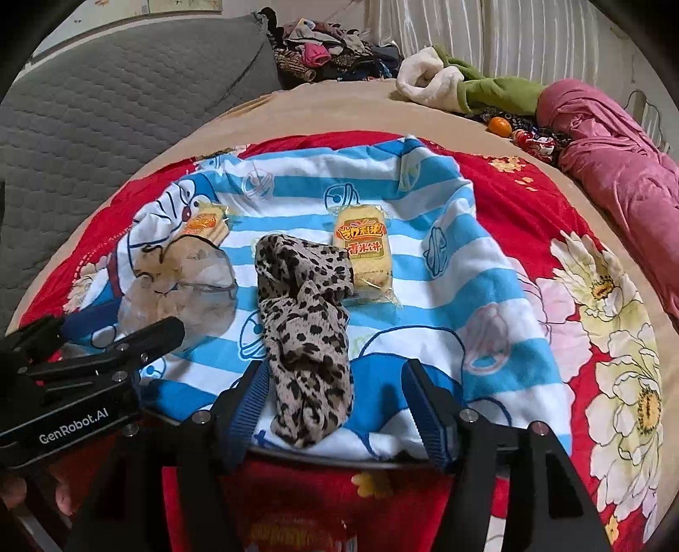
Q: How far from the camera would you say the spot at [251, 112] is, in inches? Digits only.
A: 27.0
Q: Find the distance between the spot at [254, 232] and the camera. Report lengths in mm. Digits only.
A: 239
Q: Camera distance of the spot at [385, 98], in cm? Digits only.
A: 69.0
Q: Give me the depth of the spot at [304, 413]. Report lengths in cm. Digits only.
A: 10.0
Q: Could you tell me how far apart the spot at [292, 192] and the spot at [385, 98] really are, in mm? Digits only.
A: 753
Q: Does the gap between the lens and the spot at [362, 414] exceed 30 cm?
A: No.
